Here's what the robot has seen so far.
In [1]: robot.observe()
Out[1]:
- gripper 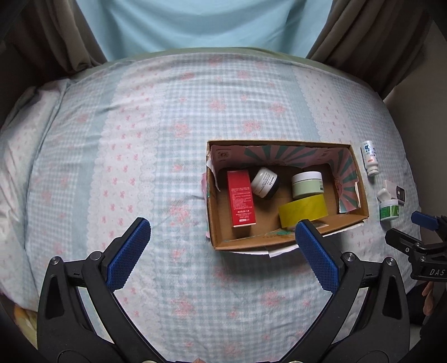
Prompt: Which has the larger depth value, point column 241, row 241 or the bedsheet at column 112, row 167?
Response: The bedsheet at column 112, row 167

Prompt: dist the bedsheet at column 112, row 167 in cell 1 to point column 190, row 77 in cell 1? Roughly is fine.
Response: 0.35 meters

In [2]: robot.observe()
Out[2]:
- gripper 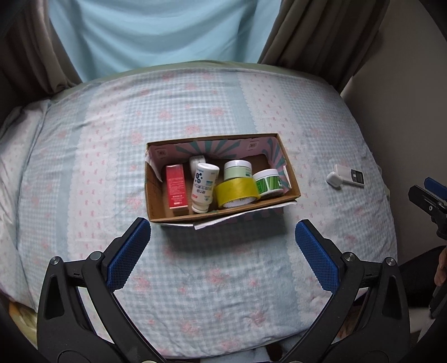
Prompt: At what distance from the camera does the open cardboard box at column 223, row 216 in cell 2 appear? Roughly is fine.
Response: 0.32 meters

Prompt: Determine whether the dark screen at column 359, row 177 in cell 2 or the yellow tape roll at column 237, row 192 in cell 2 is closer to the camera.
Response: The yellow tape roll

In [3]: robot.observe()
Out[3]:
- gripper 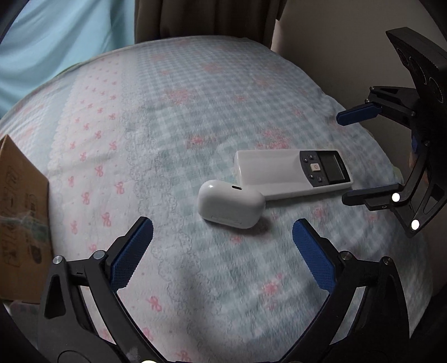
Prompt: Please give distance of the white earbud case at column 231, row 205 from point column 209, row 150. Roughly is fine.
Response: 0.08 meters

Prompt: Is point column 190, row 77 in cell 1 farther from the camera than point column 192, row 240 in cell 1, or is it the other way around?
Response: Point column 190, row 77 in cell 1

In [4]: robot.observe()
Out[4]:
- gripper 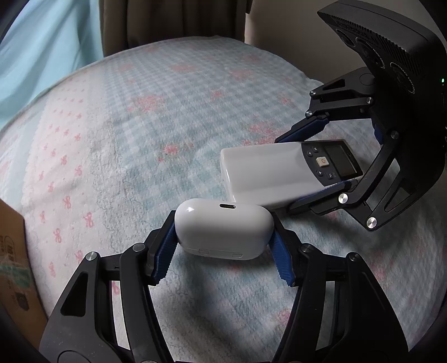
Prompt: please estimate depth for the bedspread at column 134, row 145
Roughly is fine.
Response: 0.16 meters

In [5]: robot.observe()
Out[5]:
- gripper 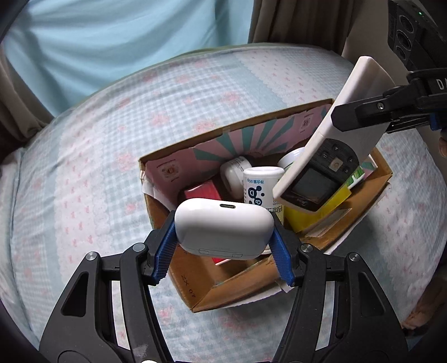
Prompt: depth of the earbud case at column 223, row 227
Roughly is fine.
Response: 0.09 meters

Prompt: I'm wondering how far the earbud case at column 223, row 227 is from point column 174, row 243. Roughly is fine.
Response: 0.03 meters

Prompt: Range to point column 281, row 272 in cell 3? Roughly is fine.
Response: 0.14 meters

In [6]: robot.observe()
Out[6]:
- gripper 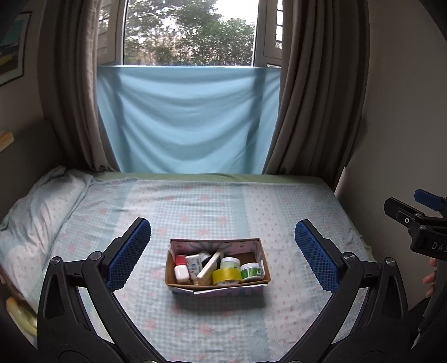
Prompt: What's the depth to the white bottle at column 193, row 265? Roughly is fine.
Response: 0.49 meters

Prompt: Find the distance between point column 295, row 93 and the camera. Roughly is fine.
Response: 0.78 meters

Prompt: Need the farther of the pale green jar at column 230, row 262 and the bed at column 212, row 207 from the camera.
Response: The bed

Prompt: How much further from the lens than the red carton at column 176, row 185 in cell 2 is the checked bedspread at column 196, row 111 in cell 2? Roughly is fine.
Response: 0.15 meters

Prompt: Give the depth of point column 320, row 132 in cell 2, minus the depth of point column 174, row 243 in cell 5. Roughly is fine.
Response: 0.47 meters

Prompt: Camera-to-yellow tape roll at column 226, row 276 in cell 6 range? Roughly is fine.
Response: 0.45 meters

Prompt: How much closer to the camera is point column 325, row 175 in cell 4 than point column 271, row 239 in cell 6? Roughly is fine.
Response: 0.53 meters

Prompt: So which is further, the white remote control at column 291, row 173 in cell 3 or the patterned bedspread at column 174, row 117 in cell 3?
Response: The patterned bedspread

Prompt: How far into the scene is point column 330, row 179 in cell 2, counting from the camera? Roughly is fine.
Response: 0.48 meters

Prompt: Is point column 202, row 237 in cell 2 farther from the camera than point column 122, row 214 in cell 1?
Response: Yes

